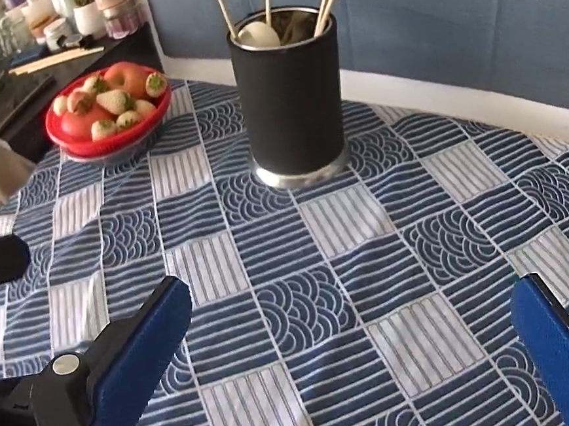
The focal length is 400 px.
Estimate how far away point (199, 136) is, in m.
0.501
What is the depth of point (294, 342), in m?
0.302
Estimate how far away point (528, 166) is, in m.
0.431
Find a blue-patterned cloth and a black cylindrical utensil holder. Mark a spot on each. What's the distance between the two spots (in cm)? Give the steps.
Blue-patterned cloth: pixel (352, 415), depth: about 25.7 cm
Black cylindrical utensil holder: pixel (287, 87), depth: about 35.3 cm
Gap across the image: about 26.0 cm
Depth gap = 35.3 - 25.7 = 9.6 cm
Total distance = sqrt(gap across the image^2 + depth gap^2) = sqrt(26.0^2 + 9.6^2) = 27.7 cm
